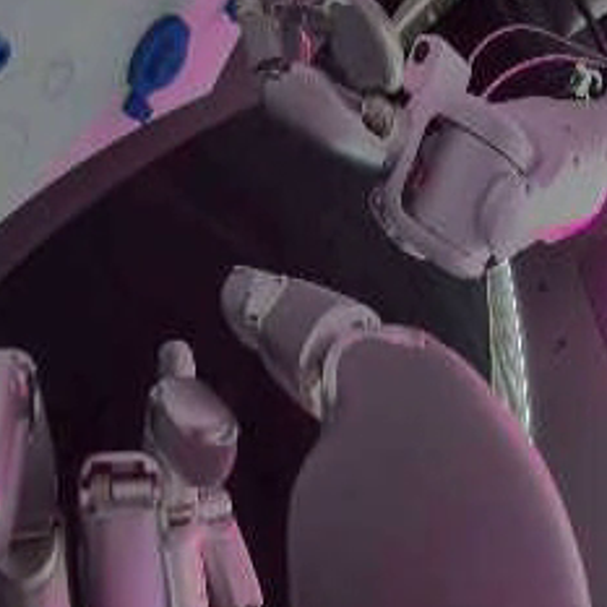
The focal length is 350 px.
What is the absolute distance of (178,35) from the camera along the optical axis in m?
0.257

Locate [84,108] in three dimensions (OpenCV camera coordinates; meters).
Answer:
(-0.160, -0.131, 0.231)

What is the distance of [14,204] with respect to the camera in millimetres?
214

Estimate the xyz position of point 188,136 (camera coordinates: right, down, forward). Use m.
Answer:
(-0.169, -0.213, 0.517)

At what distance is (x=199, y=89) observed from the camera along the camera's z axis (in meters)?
0.410

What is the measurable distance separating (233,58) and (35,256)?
0.317 m

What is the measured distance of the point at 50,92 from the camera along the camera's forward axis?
0.185 metres

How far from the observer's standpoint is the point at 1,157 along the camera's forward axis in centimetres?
17.3

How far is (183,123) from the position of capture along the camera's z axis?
463 mm

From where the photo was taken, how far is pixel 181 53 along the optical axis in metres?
0.273

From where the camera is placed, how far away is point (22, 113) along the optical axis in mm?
170

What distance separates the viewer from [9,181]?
0.634 feet

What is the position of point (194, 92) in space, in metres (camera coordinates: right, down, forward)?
(-0.126, -0.213, 0.403)
